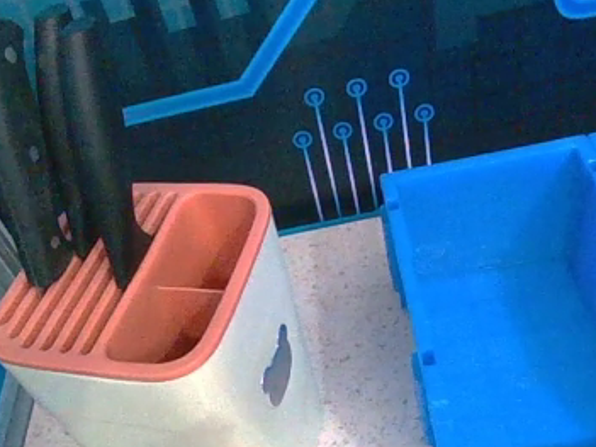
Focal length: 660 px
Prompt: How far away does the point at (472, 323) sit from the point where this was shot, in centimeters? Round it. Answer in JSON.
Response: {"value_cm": 52}

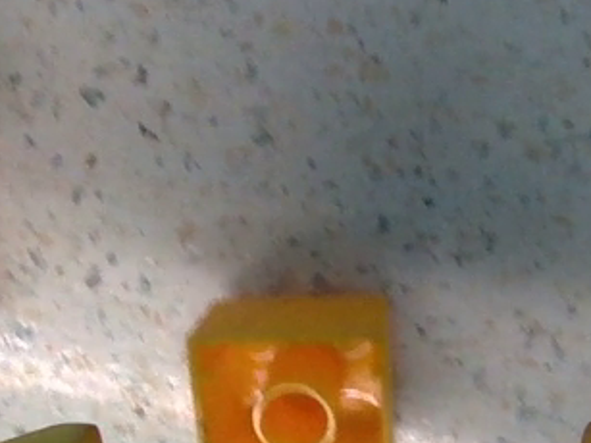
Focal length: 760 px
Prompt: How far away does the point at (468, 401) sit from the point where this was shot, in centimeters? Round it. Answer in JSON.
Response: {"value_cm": 14}

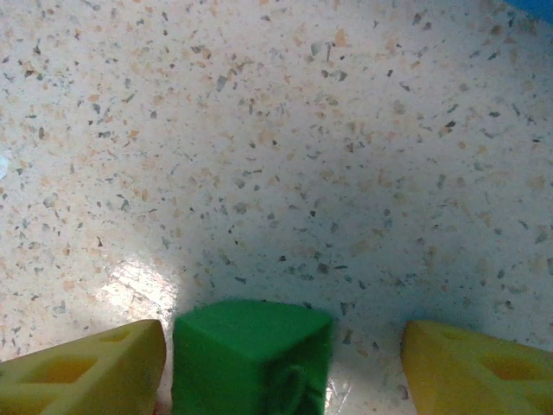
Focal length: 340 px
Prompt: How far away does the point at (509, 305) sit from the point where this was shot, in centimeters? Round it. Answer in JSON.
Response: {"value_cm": 9}

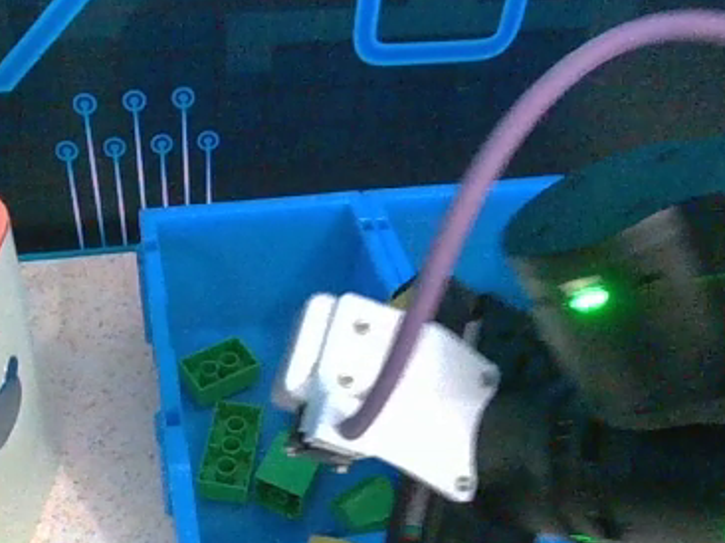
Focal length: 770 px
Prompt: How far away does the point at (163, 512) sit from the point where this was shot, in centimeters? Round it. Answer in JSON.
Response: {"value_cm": 46}

